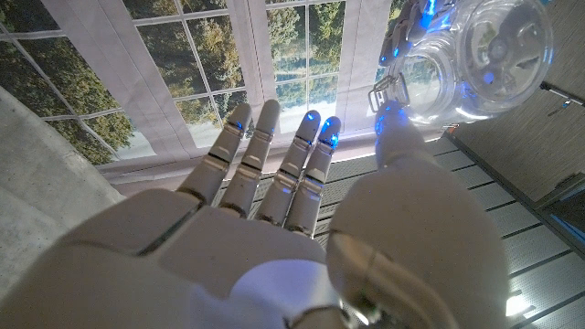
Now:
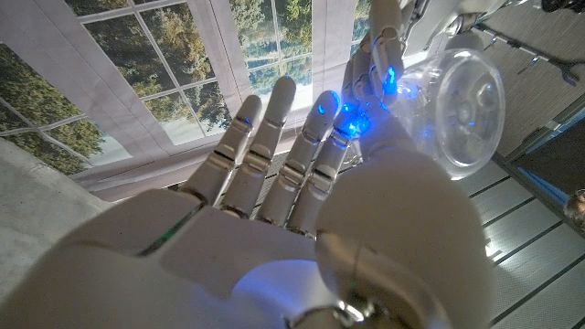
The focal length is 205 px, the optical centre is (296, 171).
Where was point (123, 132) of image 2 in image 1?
[152, 130]
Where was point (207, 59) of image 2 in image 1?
[239, 69]
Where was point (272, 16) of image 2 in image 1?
[305, 35]
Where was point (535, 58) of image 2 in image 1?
[567, 101]
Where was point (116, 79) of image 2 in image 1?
[155, 79]
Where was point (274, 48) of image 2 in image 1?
[303, 65]
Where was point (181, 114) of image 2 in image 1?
[207, 118]
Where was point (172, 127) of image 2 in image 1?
[197, 130]
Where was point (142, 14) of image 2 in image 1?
[188, 22]
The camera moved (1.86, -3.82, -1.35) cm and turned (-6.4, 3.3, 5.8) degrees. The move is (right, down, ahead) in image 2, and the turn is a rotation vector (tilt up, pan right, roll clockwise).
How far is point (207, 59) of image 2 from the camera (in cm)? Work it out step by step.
Match in image 1: (239, 69)
Lens distortion: small, but non-square pixels can throw off triangulation
Depth by eye ≈ 60.0 cm
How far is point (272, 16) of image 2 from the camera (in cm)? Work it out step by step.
Match in image 1: (305, 35)
Lens distortion: small, but non-square pixels can throw off triangulation
Depth by eye ≈ 58.2 cm
